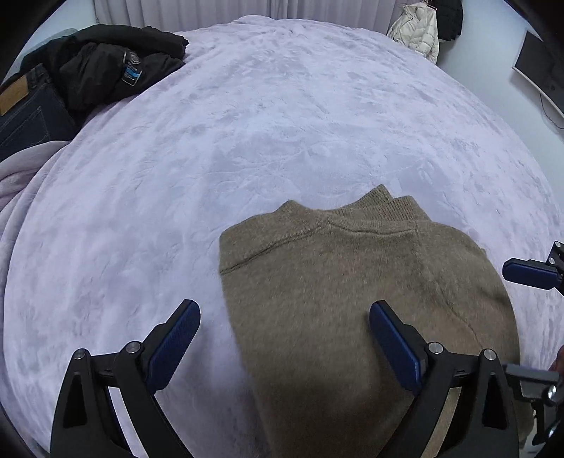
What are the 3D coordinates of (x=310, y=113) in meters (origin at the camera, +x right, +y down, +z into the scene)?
(0.036, -0.169, 0.251)

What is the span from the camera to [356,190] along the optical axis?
0.195 metres

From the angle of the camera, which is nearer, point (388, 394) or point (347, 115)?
point (388, 394)

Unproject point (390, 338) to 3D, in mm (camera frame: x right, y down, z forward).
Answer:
(48, 44, 84)

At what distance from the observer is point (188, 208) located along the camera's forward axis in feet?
0.591

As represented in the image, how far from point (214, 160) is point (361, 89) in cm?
29.9

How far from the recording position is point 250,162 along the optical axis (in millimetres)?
208

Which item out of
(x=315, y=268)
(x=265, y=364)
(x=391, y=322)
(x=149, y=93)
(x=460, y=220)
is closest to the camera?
(x=391, y=322)

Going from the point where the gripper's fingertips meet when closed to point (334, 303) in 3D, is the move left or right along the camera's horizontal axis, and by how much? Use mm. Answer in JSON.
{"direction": "right", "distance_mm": 29}

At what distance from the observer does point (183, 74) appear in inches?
13.52

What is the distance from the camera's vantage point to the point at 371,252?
5.38 inches

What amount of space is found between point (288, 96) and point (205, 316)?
0.301 m

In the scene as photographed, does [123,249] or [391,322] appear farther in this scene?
[123,249]

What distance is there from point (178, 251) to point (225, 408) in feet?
0.403

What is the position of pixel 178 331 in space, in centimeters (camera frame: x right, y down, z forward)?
(-4.9, 4.3, 8.8)

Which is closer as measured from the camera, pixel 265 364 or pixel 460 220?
pixel 265 364

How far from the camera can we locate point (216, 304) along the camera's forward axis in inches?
5.55

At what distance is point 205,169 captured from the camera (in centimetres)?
20.2

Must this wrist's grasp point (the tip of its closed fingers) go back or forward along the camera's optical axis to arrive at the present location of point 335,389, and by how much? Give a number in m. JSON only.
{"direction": "back", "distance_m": 0.035}

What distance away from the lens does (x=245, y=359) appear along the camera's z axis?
4.41 inches

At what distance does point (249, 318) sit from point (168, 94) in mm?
417

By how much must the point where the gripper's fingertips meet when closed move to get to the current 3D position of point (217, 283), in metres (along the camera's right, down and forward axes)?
(-0.047, -0.004, 0.019)

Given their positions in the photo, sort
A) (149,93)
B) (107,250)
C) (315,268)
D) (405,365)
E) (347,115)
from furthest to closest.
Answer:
(149,93) > (347,115) > (107,250) > (315,268) > (405,365)

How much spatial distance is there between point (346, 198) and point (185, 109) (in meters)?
0.271

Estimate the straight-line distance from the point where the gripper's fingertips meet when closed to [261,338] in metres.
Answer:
0.029

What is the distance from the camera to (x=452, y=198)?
0.199 meters

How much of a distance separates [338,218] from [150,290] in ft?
0.491
